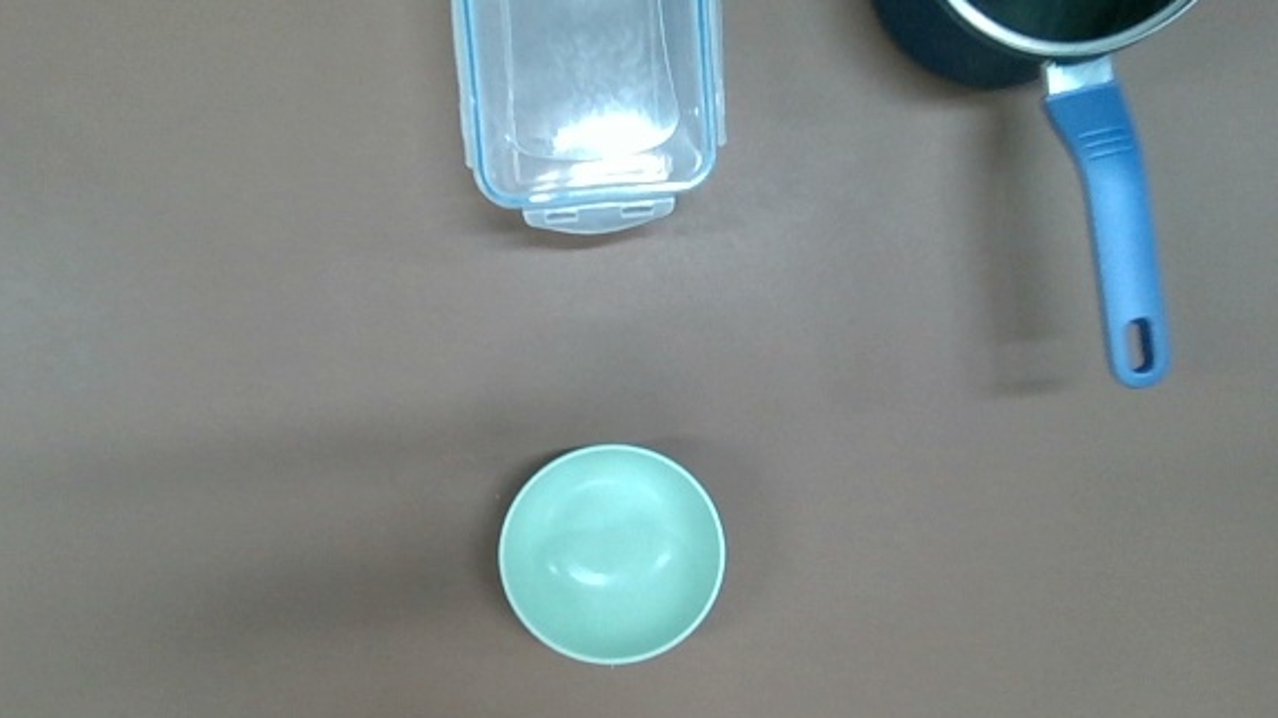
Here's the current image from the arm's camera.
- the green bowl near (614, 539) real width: 14 centimeters
